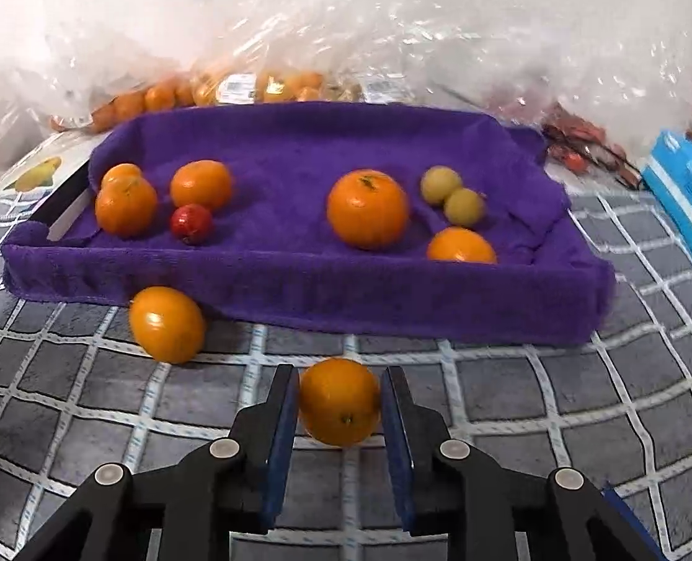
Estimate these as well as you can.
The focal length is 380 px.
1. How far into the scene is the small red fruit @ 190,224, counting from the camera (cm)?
20.1 cm
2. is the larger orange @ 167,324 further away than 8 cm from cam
yes
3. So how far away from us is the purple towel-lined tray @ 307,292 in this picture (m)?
0.159 m
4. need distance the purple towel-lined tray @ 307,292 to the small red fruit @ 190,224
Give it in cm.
9.1 cm
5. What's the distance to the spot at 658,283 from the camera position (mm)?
187 mm
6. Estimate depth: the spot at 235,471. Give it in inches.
2.8 in
